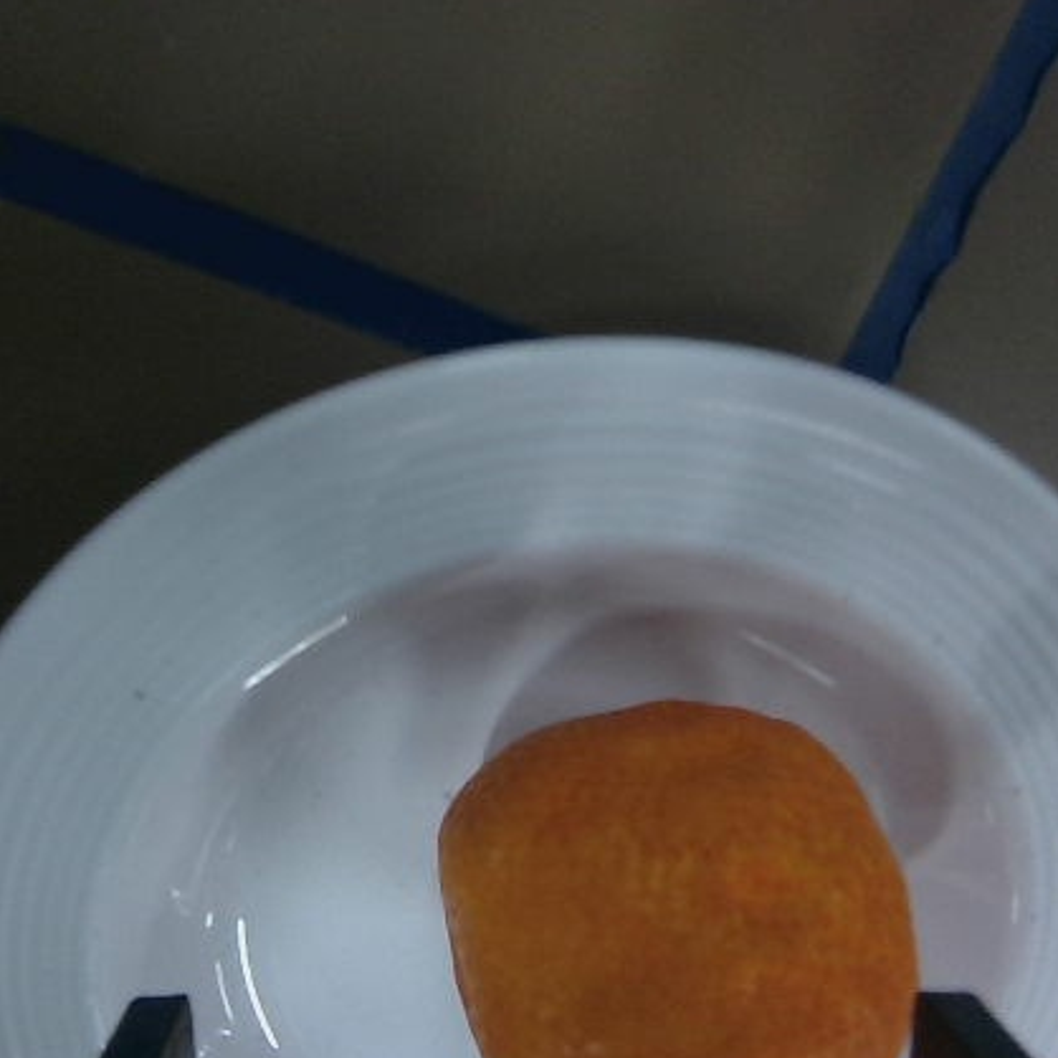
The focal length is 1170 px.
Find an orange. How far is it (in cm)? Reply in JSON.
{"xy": [677, 902], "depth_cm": 13.4}
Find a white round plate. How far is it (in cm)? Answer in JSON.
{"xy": [198, 765], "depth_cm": 18.0}
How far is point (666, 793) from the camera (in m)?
0.14
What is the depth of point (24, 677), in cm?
15.8
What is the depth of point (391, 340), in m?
0.17
